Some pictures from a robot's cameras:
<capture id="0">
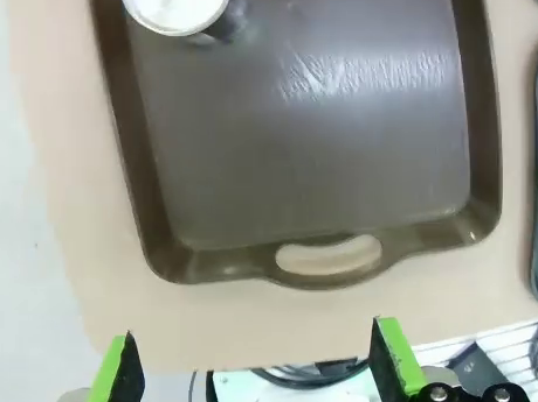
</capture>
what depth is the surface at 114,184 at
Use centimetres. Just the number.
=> 33.5
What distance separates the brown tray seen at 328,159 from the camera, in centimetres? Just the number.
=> 32.4
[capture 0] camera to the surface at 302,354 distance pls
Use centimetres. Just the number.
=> 38.2
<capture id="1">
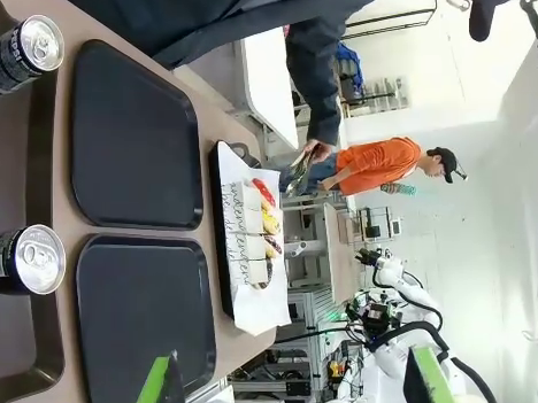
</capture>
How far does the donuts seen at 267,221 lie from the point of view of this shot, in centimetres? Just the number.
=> 103.4
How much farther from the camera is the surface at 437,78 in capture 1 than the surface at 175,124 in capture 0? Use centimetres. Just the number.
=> 401.5
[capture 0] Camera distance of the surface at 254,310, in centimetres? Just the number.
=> 36.8
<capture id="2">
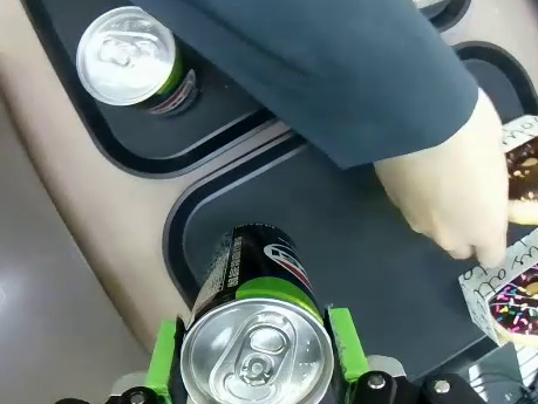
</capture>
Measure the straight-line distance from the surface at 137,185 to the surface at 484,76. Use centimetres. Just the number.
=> 30.7
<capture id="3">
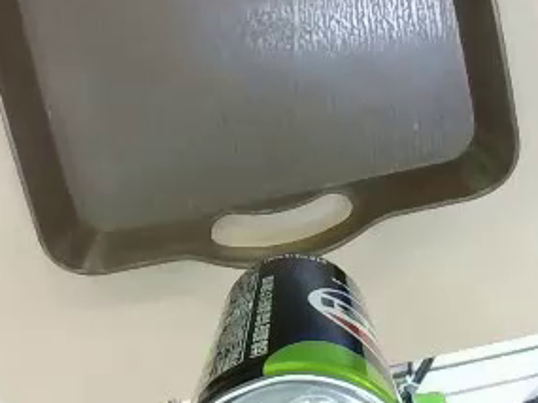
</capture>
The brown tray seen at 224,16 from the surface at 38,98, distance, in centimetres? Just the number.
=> 12.2
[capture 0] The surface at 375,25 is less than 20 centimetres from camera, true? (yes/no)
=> No.
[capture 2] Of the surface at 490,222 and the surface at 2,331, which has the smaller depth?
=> surface at 490,222
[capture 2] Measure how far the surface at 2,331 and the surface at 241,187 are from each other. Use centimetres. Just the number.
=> 27.1
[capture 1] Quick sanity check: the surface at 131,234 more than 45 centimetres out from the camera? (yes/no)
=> Yes.
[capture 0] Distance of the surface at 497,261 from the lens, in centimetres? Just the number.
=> 35.5
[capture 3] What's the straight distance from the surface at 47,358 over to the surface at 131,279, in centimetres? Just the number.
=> 8.9
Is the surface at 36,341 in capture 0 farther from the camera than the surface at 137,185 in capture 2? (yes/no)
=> Yes.
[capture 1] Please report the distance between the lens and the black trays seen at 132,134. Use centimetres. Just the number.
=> 61.1
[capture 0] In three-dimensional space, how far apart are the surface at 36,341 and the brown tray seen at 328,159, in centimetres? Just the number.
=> 82.9
